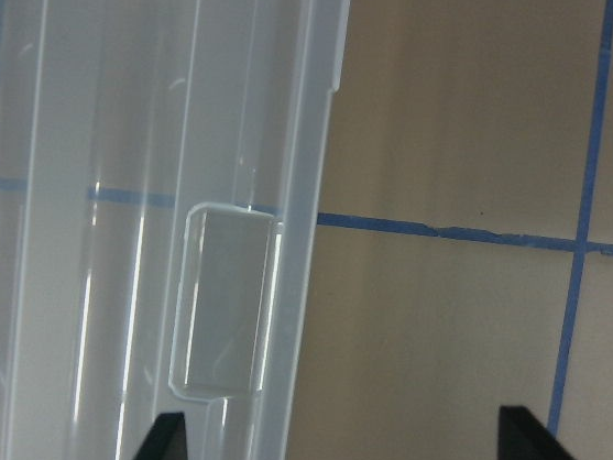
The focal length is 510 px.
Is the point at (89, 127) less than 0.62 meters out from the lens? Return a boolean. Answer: True
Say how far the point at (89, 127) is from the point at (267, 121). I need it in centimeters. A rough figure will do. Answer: 14
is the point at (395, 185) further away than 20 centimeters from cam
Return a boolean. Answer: True
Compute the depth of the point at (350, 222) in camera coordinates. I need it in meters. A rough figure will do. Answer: 0.41
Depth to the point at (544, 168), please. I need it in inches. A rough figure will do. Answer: 17
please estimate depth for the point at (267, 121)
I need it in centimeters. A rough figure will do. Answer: 40
